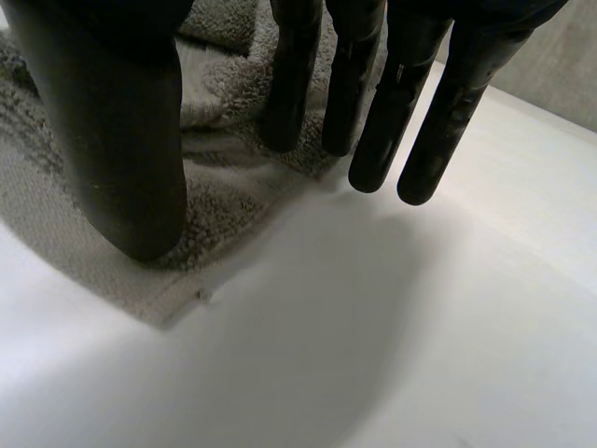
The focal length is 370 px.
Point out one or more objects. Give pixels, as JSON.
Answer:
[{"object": "towel", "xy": [225, 187]}]

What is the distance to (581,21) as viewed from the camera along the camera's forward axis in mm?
552

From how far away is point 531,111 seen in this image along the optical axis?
1.875ft

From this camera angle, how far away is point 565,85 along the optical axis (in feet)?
1.92

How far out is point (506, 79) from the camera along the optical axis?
638mm

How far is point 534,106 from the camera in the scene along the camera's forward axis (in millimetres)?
603
